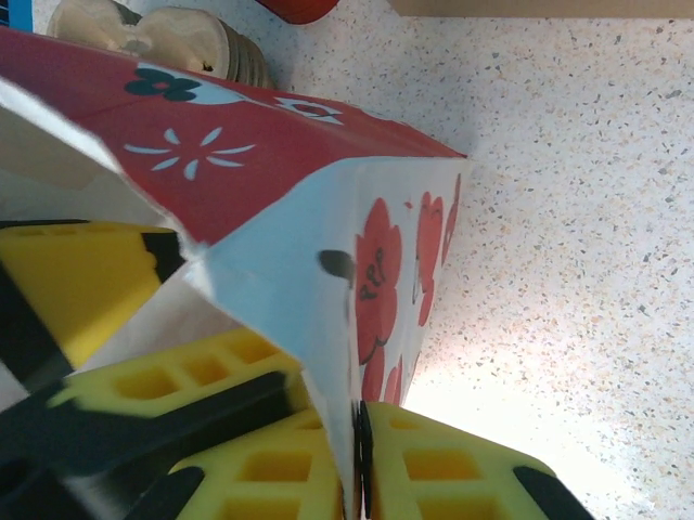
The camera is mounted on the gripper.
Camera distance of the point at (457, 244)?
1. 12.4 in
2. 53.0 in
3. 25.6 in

1.

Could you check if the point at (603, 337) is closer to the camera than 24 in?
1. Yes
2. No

1.

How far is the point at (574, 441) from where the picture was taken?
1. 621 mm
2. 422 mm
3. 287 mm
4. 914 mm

3.

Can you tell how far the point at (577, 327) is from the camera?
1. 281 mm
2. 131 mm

1.

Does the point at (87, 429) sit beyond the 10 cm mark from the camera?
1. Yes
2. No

2.

